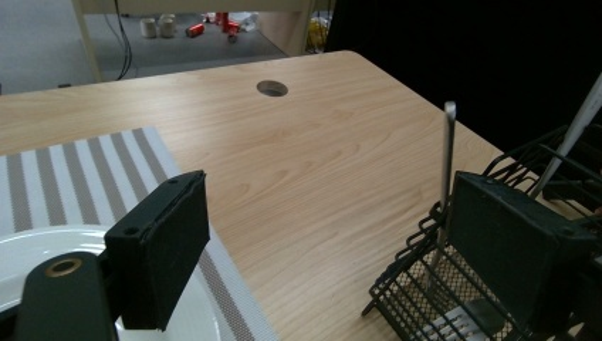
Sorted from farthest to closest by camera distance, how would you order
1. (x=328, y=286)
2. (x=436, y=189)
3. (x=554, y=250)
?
(x=436, y=189)
(x=328, y=286)
(x=554, y=250)

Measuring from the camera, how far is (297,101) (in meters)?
0.46

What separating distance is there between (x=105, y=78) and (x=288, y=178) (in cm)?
163.9

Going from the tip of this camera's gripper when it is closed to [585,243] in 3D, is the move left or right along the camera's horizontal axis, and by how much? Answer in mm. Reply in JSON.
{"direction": "right", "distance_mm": 48}

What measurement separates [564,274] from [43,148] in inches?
16.06

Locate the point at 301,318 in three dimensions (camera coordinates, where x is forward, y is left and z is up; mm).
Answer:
(238, 0, -115)

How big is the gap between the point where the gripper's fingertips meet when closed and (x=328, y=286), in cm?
17.4

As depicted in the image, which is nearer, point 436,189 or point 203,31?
point 436,189

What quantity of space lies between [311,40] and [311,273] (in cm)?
211.6

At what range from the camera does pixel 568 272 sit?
0.06 m

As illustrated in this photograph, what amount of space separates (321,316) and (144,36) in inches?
87.73

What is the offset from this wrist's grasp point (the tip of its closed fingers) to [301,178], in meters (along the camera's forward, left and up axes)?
(0.235, 0.009, -0.001)

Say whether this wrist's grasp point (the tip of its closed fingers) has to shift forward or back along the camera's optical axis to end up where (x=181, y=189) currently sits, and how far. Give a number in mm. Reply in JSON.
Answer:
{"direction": "back", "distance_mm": 31}

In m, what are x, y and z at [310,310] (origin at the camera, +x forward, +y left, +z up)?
(0.244, -0.007, -0.111)

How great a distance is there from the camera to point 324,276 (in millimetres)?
268

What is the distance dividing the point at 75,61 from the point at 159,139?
1.73 metres

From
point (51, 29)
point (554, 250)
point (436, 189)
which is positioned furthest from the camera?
point (51, 29)

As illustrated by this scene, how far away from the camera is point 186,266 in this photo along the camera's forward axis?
0.08 meters

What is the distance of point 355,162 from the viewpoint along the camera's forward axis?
384mm

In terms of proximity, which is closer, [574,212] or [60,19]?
[574,212]

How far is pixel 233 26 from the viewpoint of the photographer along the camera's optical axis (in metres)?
2.20

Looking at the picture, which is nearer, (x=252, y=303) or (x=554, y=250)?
(x=554, y=250)

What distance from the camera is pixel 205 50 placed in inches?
77.19

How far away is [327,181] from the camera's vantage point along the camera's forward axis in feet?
1.16

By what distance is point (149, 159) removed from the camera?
32.8cm

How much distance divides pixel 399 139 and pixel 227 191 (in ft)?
0.83

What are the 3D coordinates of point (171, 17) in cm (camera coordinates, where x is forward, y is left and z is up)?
(203.1, 86.2, 101.6)
